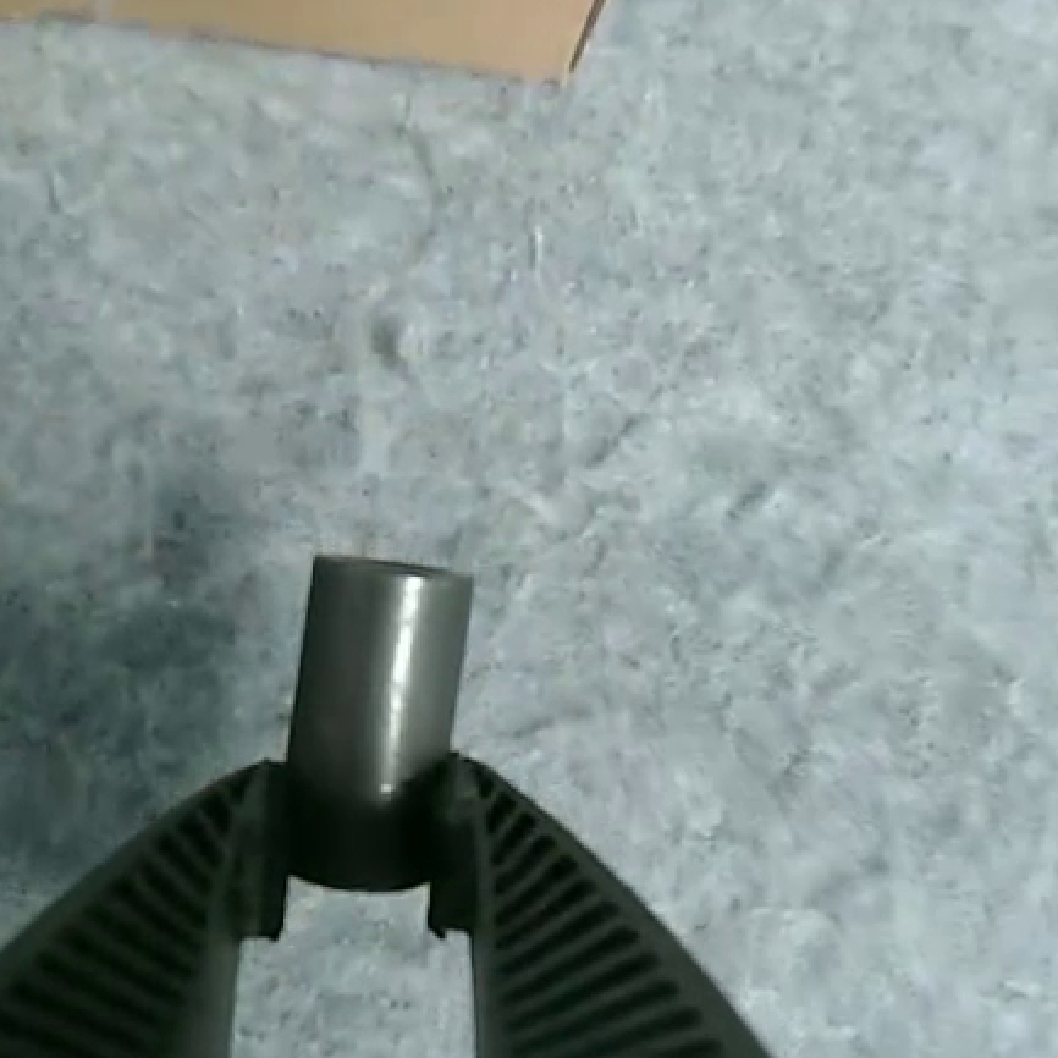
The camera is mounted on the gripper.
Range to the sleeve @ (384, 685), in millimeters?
The sleeve @ (384, 685) has a depth from the camera of 115 millimeters.
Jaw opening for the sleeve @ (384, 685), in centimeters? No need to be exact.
The real-world width of the sleeve @ (384, 685) is close to 2 centimeters.
